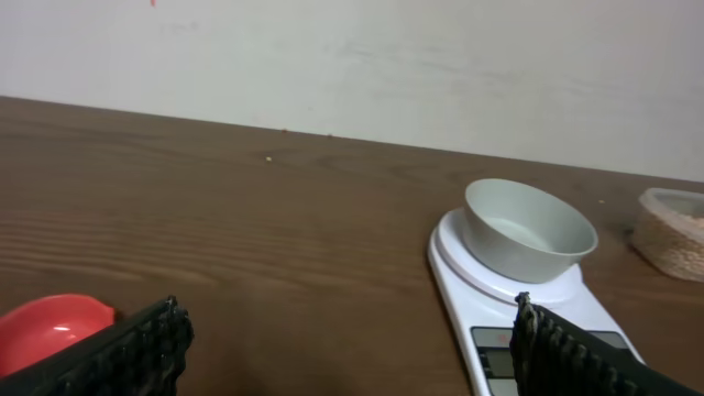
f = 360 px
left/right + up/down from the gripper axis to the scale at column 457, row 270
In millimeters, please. 93 millimeters to the right, then 129 millimeters down
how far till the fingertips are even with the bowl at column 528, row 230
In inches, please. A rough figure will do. 10 inches
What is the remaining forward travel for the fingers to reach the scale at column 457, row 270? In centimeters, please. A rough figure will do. 19 centimeters
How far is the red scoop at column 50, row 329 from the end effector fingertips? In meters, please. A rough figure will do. 0.24 meters
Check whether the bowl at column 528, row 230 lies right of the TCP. yes
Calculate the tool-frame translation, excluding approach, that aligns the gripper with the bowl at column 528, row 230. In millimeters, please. 184 millimeters to the right, then 124 millimeters down
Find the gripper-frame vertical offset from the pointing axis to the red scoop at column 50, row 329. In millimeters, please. 104 millimeters down
